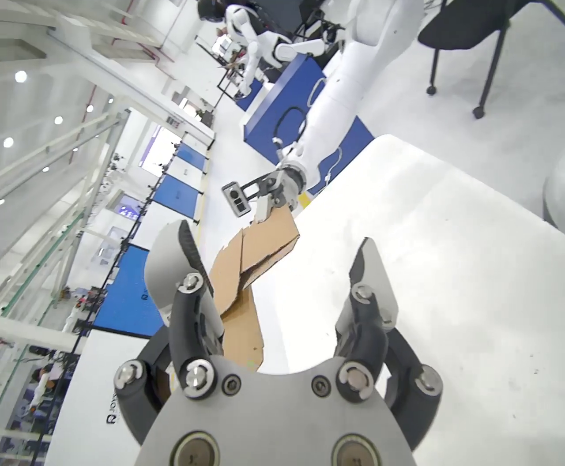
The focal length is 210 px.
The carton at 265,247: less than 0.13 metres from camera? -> no
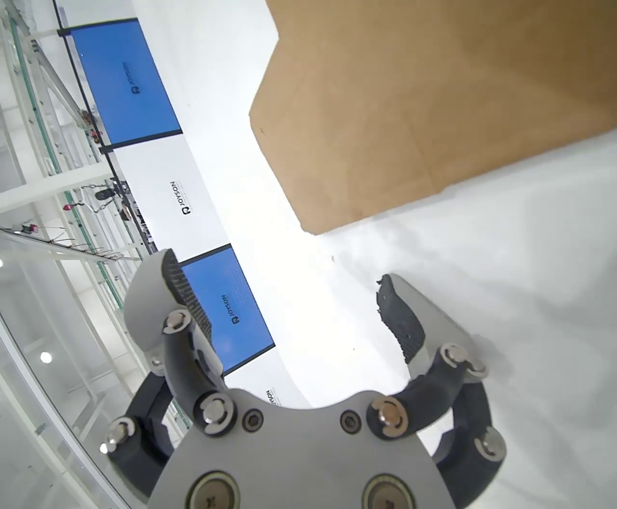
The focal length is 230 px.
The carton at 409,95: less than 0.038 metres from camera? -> no
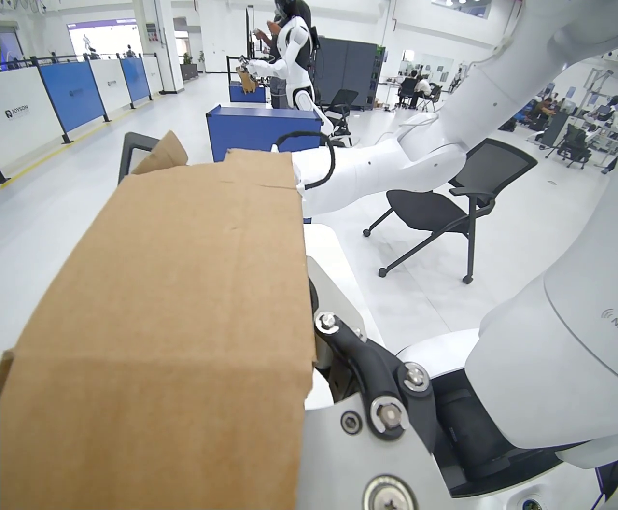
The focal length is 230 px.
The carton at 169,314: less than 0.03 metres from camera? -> no
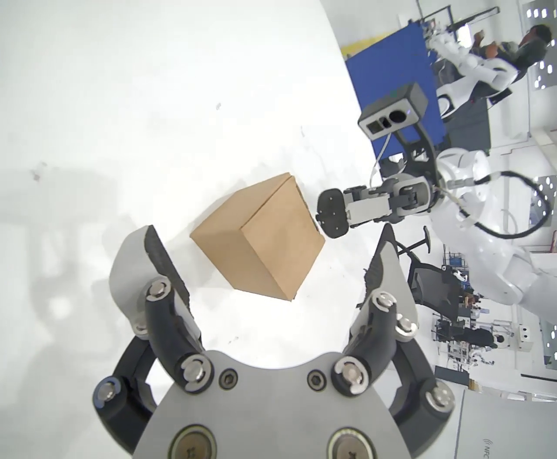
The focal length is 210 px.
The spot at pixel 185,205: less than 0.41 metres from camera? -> yes
